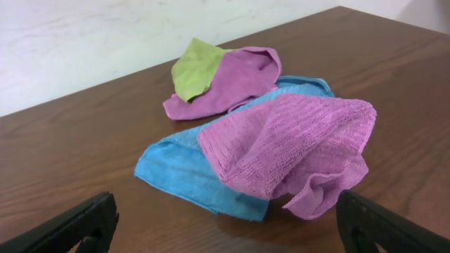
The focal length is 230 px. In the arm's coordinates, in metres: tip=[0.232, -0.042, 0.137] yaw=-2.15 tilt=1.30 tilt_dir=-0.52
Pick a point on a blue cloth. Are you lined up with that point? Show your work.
Blue cloth: at (176, 172)
Going straight down, the gripper lands: below the picture
Offset right in the picture ≈ -0.094 m
Offset up in the picture ≈ 0.140 m
Picture right, in the arm's axes = (cos(yaw), sin(yaw)) = (cos(-2.15), sin(-2.15)) = (-0.547, -0.837)
Picture up, in the arm's axes = (-sin(yaw), cos(yaw)) = (0.837, -0.547)
Move = offset right × picture right + offset up × picture up = -0.094 × (-0.547, -0.837) + 0.140 × (0.837, -0.547) = (0.169, 0.002) m
Target = tip + move = (0.232, -0.042) + (0.169, 0.002) = (0.401, -0.040) m
Distance to move = √(0.169² + 0.002²) = 0.169 m
Lined up (within 0.02 m)? 0.169 ≥ 0.02, so no
